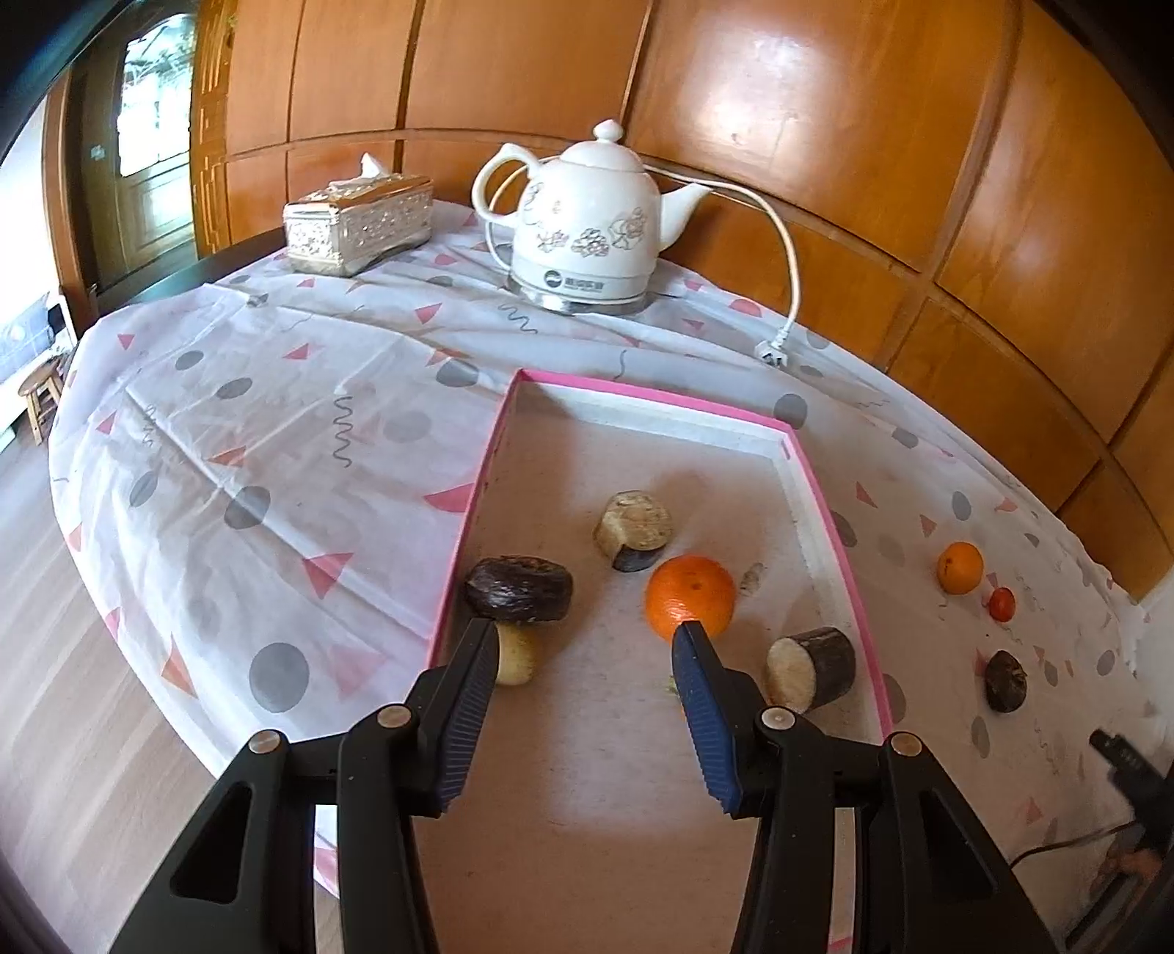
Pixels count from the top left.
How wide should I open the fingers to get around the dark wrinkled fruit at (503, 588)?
25 millimetres
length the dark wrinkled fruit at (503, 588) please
40 millimetres
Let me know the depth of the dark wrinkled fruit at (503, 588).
158 millimetres
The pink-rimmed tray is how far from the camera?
133 millimetres
